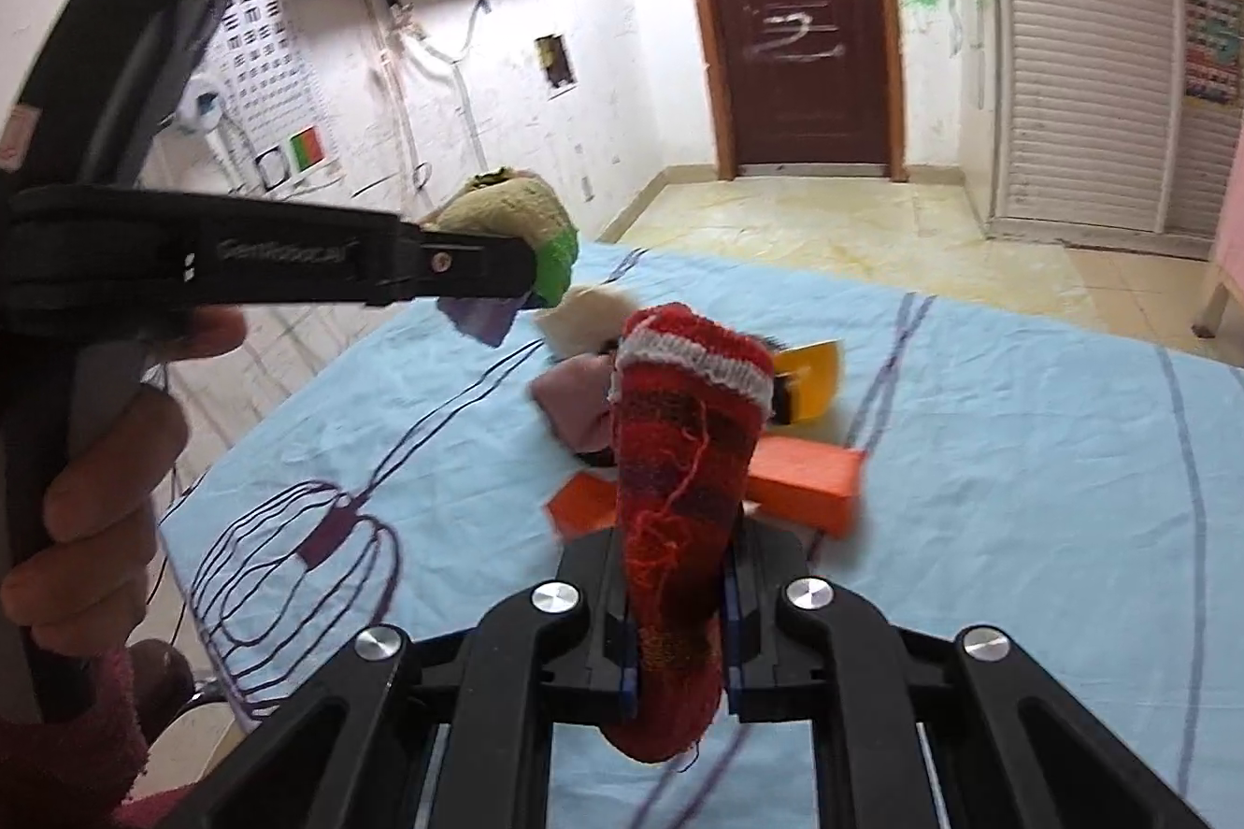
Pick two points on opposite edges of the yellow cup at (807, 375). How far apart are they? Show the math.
True size ≈ 3.6 cm
Endpoints: (807, 345), (807, 423)
Size in the image = 423 - 345 = 78 px
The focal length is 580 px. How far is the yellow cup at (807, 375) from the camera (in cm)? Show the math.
Depth = focal length * true size / size in the image = 580 * 3.6 / 78 = 26.8 cm
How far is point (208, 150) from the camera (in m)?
0.700
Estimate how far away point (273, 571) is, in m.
0.219
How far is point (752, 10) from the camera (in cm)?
223.6
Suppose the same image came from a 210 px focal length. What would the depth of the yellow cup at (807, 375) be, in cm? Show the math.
Depth = focal length * true size / size in the image = 210 * 3.6 / 78 = 9.7 cm
